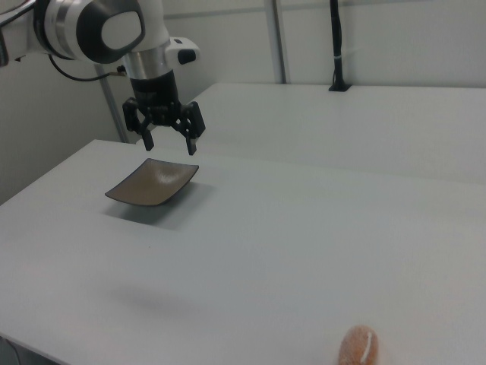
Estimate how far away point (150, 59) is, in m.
0.736
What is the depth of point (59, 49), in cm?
67.0
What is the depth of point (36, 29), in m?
0.672
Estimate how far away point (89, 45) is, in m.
0.634
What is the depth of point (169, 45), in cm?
75.6
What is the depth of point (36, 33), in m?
0.675
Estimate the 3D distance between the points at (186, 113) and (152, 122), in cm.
7.9
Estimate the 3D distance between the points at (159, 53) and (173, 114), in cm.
11.9
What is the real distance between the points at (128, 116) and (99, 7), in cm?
25.7
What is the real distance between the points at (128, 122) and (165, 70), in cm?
15.4
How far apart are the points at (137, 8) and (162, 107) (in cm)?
19.2
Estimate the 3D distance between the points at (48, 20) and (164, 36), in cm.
17.3
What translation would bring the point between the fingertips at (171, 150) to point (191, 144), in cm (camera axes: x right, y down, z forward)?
4.4, -0.9, -3.5
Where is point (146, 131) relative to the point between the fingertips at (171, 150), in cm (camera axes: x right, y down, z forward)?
-4.6, -3.5, -0.7
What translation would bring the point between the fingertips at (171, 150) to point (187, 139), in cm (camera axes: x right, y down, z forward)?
3.8, -1.6, -4.5
